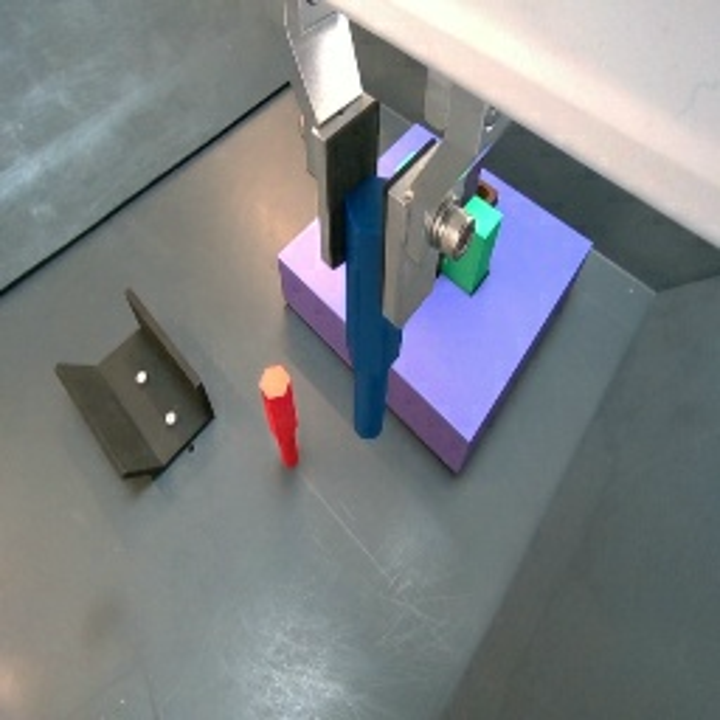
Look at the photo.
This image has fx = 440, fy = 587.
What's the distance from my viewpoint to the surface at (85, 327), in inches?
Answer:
18.5 in
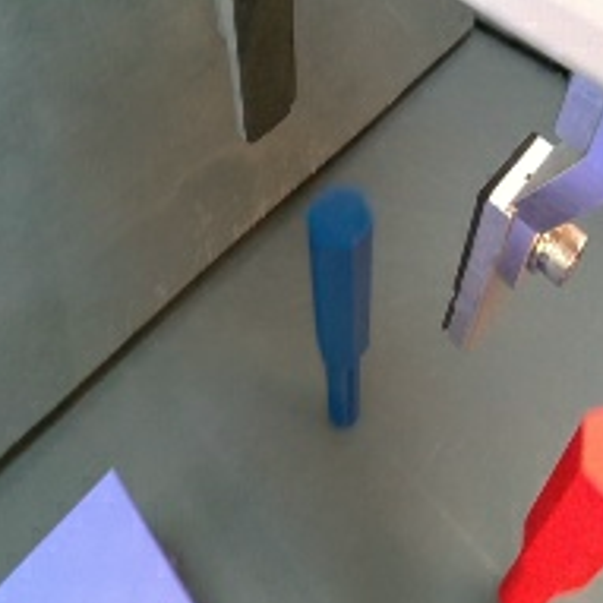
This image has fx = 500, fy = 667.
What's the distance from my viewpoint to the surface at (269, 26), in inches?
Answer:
5.1 in
